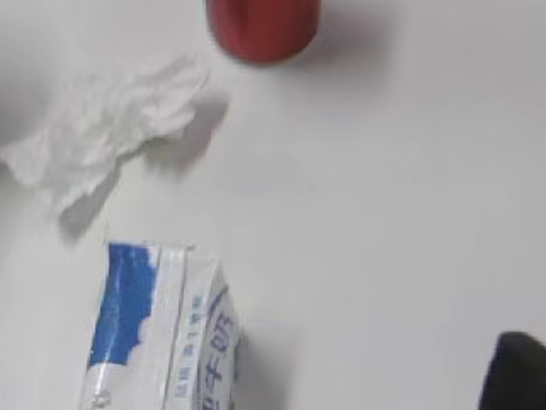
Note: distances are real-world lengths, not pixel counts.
pixel 227,218–pixel 453,72 distance: 130 mm
more distant of pixel 453,72 / pixel 245,375: pixel 453,72
Euclidean pixel 245,375–pixel 473,182: 134 mm
pixel 225,182 → pixel 451,170 length: 103 mm
pixel 227,218 depth from viewpoint: 373 mm
viewer distance to pixel 473,182: 378 mm
range to pixel 451,170: 381 mm
measured depth of pixel 278,33: 385 mm
